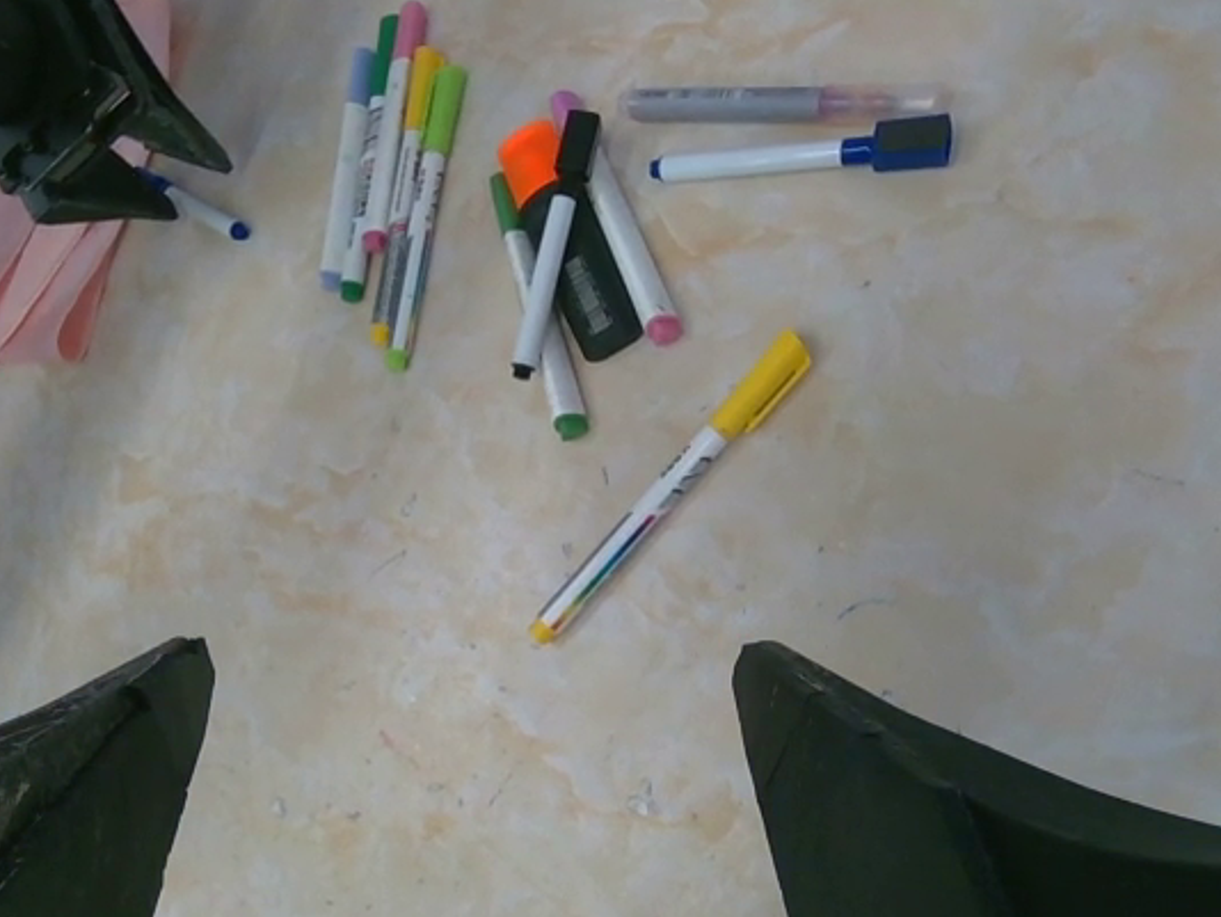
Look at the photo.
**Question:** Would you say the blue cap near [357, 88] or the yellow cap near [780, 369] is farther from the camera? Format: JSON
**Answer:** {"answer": "blue cap"}

